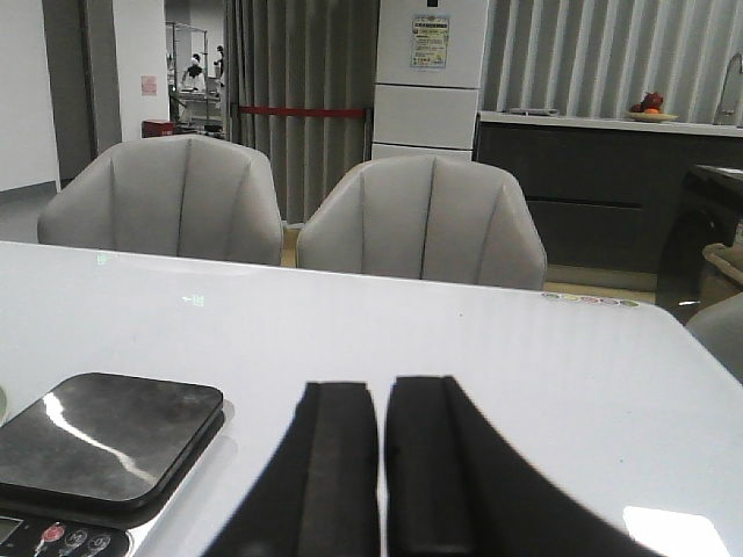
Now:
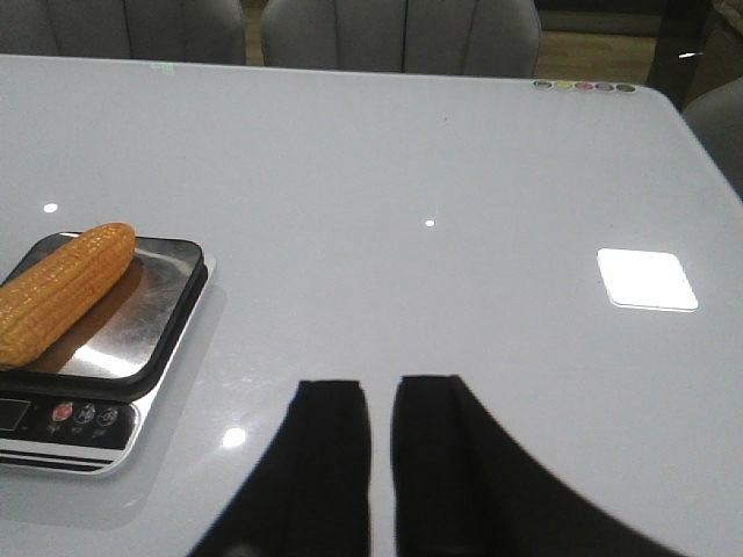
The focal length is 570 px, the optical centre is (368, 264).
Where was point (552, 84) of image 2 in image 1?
[559, 296]
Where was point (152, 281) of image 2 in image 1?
[170, 417]
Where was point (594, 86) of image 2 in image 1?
[599, 300]
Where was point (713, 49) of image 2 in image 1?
[710, 295]
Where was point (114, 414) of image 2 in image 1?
[106, 540]
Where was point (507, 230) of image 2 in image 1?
[524, 409]
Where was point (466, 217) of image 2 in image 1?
[482, 395]
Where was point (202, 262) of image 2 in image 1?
[220, 408]
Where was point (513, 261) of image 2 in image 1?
[532, 437]
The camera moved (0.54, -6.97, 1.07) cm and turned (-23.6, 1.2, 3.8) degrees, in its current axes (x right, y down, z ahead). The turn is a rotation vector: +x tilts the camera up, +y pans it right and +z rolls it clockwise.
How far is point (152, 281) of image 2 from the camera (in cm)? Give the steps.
Same point in image 1: (170, 417)
Lens distortion: small
Corrected for the turn = (170, 417) rotated by (23.6, -1.2, -3.8) degrees = (165, 191)
Shift in y = 191 - 281 = -90 px
Pixels from centre = 191 - 264 = -73 px
Depth = (focal length * move down - pixels from centre * move ahead) / shift = (570 * (-6.97) - (-73) * 1.07) / (-90) = (-3972.9 - (-78.11)) / (-90) = -3894.79 / (-90) = 43.3 cm
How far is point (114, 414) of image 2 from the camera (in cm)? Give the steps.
Same point in image 1: (106, 540)
Lens distortion: small
Corrected for the turn = (106, 540) rotated by (23.6, -1.2, -3.8) degrees = (129, 303)
Shift in y = 303 - 414 = -111 px
Pixels from centre = 303 - 264 = 39 px
Depth = (focal length * move down - pixels from centre * move ahead) / shift = (570 * (-6.97) - 39 * 1.07) / (-111) = (-3972.9 - 41.73) / (-111) = -4014.63 / (-111) = 36.2 cm
